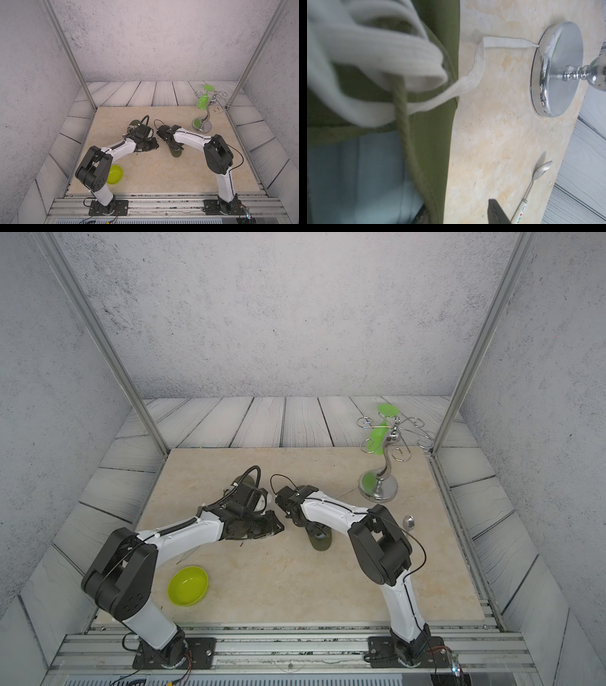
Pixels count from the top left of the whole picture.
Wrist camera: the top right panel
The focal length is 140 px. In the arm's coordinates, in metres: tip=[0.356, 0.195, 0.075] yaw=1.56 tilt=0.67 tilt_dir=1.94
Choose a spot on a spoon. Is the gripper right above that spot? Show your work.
Spoon: at (533, 182)
Where the gripper would land: (427, 162)
Error right in the picture ≈ 0.241 m
Error up in the picture ≈ -0.125 m
Picture right, in the arm's axes = (cos(yaw), sin(yaw)) = (cos(1.56), sin(1.56)) = (0.011, 1.000)
Picture up, in the arm's axes = (-sin(yaw), cos(yaw)) = (-1.000, 0.011)
Move = error right * picture right + error up * picture up = 0.241 * (0.011, 1.000) + (-0.125) * (-1.000, 0.011) = (0.128, 0.240) m
Target = tip + move = (0.356, 0.195) + (0.128, 0.240) = (0.484, 0.435) m
Length of the move = sqrt(0.128^2 + 0.240^2) = 0.272 m
Lined up (within 0.02 m)? 0.272 >= 0.02, so no
